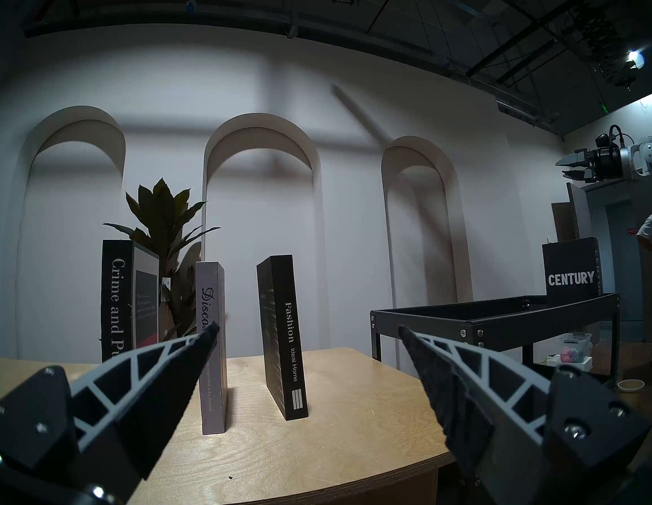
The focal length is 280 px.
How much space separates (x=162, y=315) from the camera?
53.93 inches

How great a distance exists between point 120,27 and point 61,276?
1.896 metres

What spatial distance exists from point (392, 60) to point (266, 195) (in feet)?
5.742

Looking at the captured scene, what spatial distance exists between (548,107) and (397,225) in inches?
136.09

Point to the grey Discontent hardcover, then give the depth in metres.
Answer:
[210, 298], 0.362 metres

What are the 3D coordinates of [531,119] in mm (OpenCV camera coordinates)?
(2762, -1787, 3267)

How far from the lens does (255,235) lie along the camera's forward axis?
6.245 feet

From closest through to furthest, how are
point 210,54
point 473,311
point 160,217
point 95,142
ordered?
point 473,311
point 160,217
point 95,142
point 210,54

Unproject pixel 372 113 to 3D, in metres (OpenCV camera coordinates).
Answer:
(0.381, -1.134, 2.177)

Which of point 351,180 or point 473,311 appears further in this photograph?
point 351,180

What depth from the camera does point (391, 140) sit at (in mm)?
2193

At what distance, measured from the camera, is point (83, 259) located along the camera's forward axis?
1488mm

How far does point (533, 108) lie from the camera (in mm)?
3239

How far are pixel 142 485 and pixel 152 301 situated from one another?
11.18 inches

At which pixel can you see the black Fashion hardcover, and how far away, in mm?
(281, 332), 400 mm

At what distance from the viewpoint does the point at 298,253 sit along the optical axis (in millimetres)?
1979

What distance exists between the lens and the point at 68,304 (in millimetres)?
1414

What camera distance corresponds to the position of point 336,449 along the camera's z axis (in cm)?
30.6

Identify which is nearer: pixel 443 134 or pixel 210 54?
pixel 210 54
